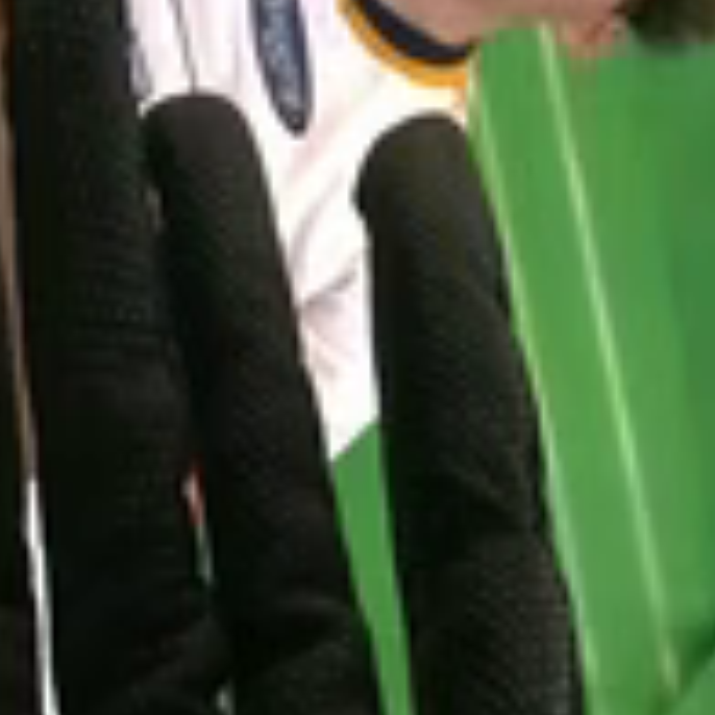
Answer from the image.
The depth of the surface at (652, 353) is 134 centimetres.
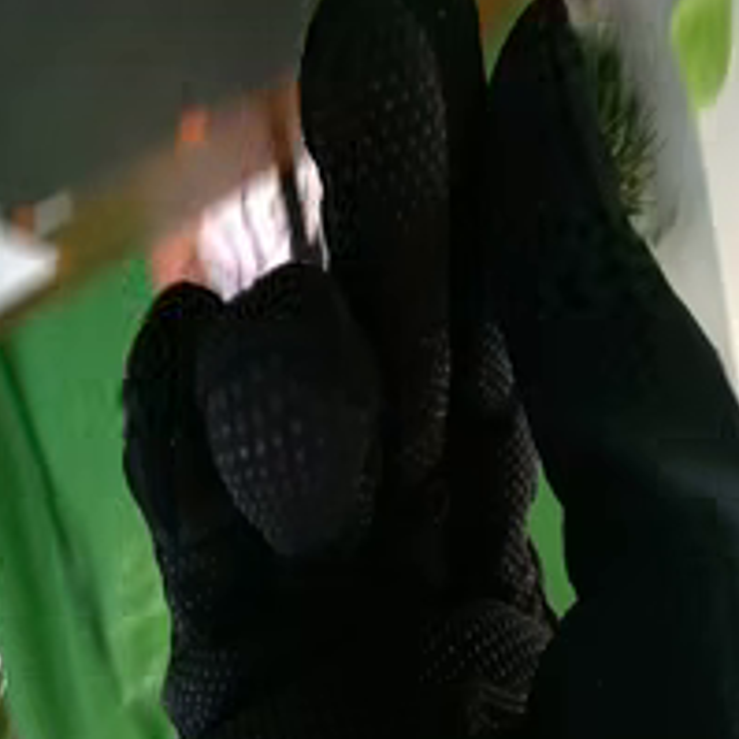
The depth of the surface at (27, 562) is 112 centimetres.
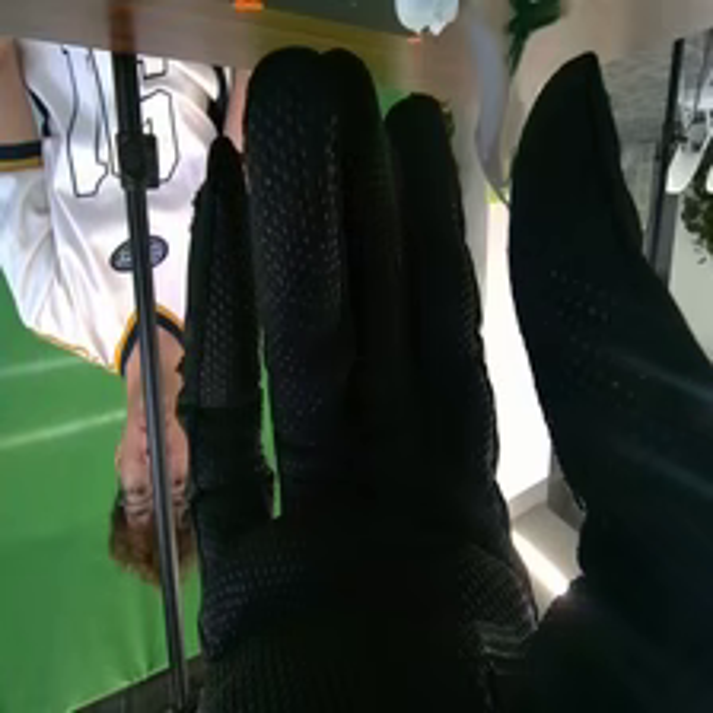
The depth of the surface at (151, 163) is 36 centimetres.
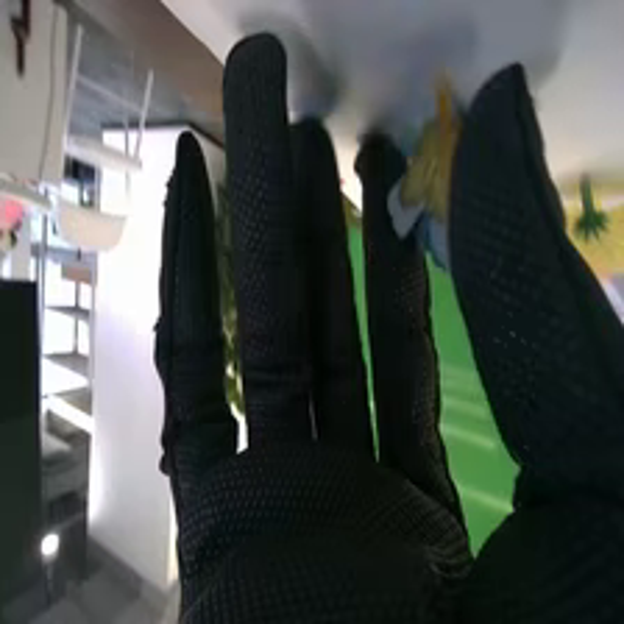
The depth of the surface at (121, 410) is 302 centimetres.
